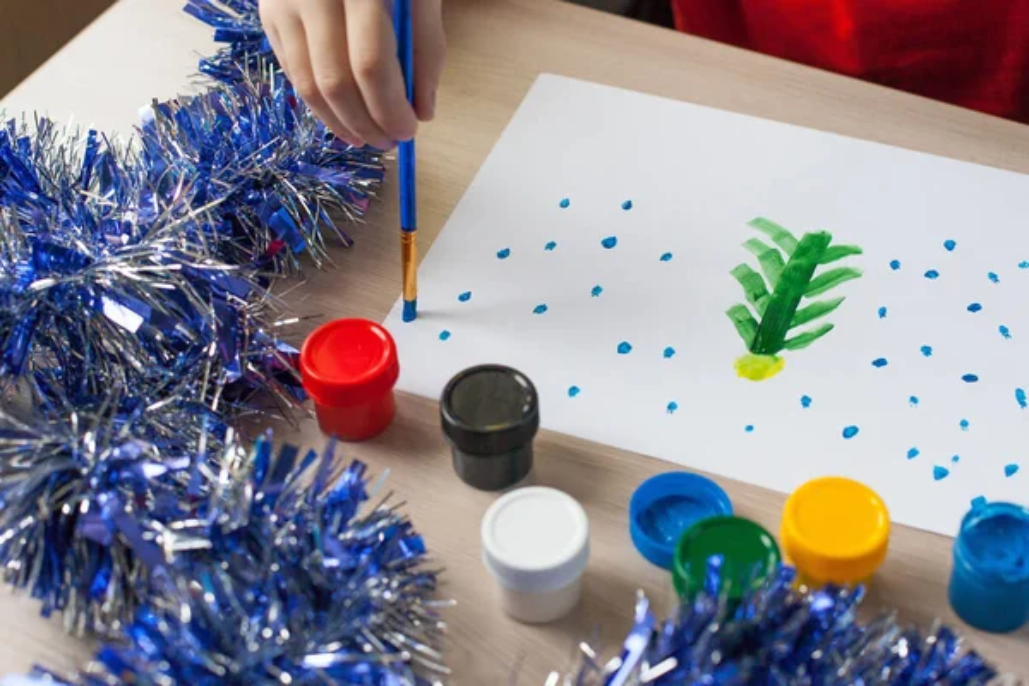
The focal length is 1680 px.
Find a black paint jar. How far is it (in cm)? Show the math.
Location: (491, 426)
Endpoints: (486, 366), (494, 489)
Span in pixels = sqrt((494 - 486)^2 + (489 - 366)^2) = 123 px
True span ≈ 4.1 cm
Distance from the camera = focal length * true span / span in pixels = 1680 * 4.1 / 123 = 56.0 cm
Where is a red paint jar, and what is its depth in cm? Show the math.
Location: (350, 378)
Endpoints: (343, 319), (359, 439)
Span in pixels = sqrt((359 - 343)^2 + (439 - 319)^2) = 121 px
True span ≈ 4.1 cm
Distance from the camera = focal length * true span / span in pixels = 1680 * 4.1 / 121 = 56.9 cm
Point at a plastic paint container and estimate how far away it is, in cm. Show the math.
Location: (537, 553)
Endpoints: (532, 487), (542, 623)
Span in pixels = sqrt((542 - 532)^2 + (623 - 487)^2) = 136 px
True span ≈ 4.2 cm
Distance from the camera = focal length * true span / span in pixels = 1680 * 4.2 / 136 = 51.9 cm
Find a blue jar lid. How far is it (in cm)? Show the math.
Location: (673, 511)
Endpoints: (633, 542), (710, 481)
Span in pixels = sqrt((710 - 633)^2 + (542 - 481)^2) = 98 px
True span ≈ 3.2 cm
Distance from the camera = focal length * true span / span in pixels = 1680 * 3.2 / 98 = 54.9 cm
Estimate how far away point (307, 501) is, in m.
0.512
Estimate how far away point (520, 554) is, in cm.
52.1
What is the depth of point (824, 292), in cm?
62.7
